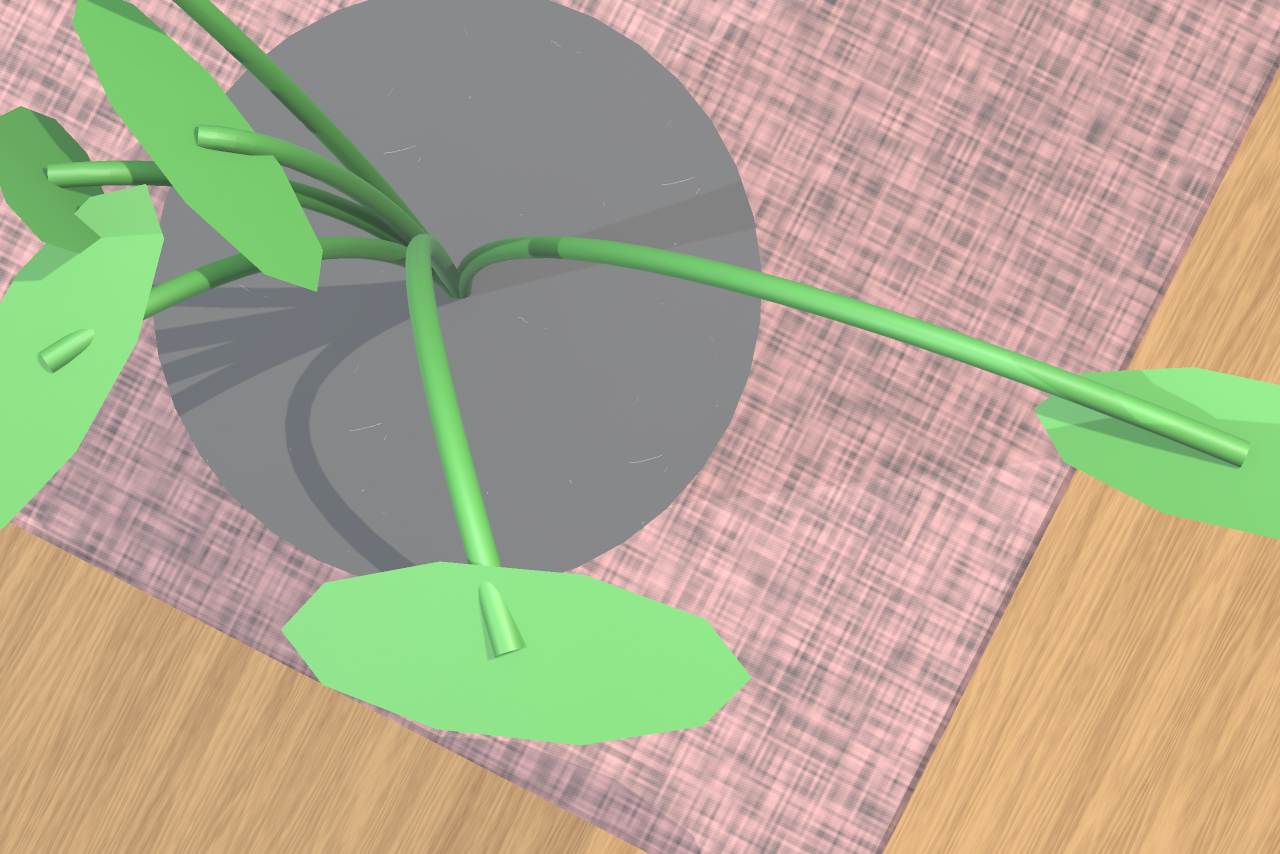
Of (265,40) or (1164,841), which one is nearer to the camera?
(265,40)

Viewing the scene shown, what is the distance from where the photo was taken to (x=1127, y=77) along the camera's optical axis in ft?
2.638

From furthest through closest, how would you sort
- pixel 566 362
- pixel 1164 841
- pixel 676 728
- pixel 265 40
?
pixel 1164 841 > pixel 265 40 > pixel 566 362 > pixel 676 728

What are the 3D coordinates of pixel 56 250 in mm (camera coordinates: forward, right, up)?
(490, -91, 28)

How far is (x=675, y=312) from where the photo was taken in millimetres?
679

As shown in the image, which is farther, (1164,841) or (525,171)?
(1164,841)

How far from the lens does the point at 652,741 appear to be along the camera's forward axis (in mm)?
791

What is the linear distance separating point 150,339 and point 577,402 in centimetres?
16.5

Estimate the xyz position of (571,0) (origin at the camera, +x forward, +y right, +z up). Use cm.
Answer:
(80.6, -1.8, 11.0)

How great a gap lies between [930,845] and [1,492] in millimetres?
947

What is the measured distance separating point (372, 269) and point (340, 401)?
3.0 centimetres

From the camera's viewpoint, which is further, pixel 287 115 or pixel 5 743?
pixel 5 743

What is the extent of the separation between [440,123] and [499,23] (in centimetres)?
2.5

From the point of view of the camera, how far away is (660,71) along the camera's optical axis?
68.4cm

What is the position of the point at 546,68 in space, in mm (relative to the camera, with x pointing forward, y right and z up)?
(684, -20, 78)

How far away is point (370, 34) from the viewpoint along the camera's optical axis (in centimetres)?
68.4

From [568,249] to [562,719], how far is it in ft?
0.490

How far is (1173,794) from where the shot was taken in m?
1.394

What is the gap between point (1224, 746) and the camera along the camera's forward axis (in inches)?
54.95

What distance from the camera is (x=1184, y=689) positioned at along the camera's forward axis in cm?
139.8

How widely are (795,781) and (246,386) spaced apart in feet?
0.636

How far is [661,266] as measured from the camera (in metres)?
0.499

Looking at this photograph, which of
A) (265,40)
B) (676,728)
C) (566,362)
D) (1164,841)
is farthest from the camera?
(1164,841)
